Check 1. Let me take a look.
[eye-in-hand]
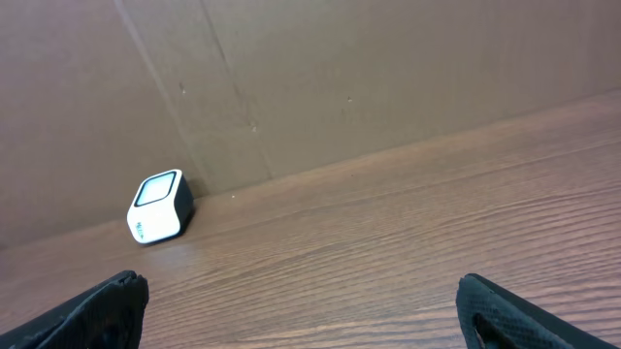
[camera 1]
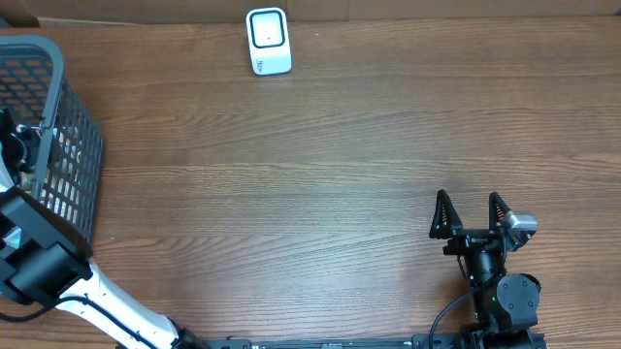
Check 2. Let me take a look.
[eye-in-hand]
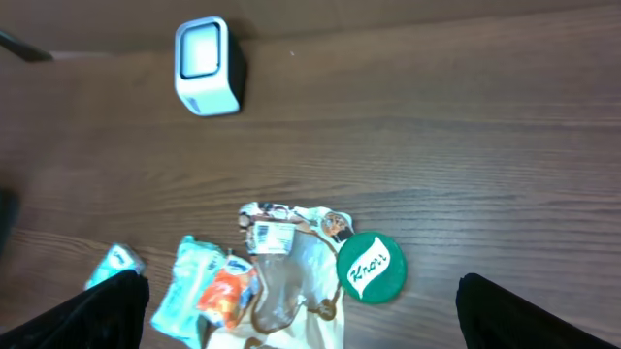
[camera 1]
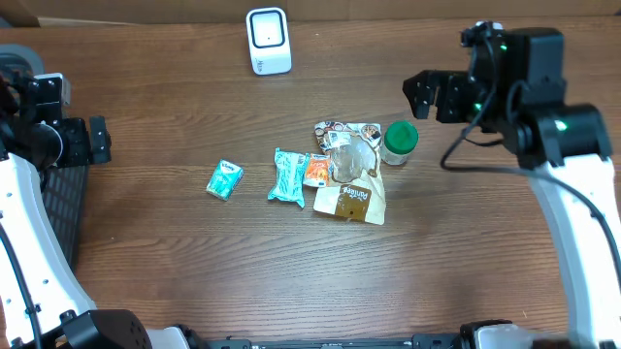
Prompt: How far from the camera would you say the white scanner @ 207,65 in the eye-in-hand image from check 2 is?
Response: 459 millimetres.

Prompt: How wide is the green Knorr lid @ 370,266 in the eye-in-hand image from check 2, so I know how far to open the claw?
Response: 64 millimetres.

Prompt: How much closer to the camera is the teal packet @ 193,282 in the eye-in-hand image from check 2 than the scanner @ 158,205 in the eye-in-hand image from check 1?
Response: 140 millimetres.

